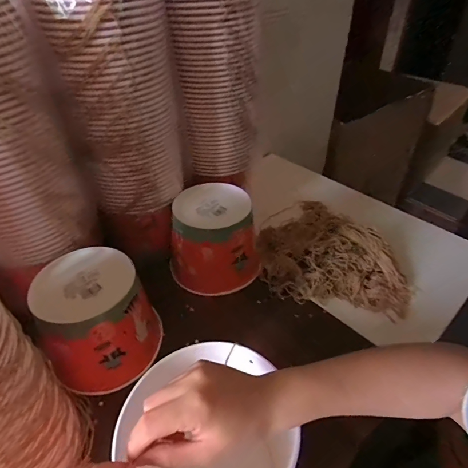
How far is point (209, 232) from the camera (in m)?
0.527
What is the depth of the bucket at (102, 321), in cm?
47.7
